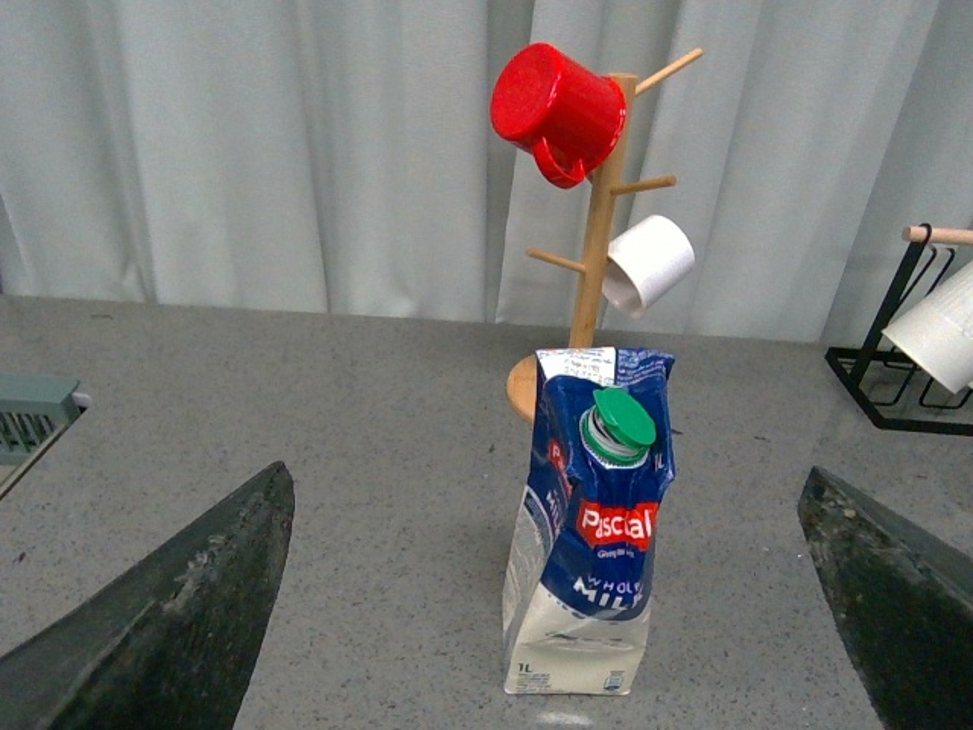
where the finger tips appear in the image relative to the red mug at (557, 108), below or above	Below.
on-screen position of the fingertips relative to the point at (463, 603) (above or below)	Above.
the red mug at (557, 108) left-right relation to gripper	Right.
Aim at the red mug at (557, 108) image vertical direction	Up.
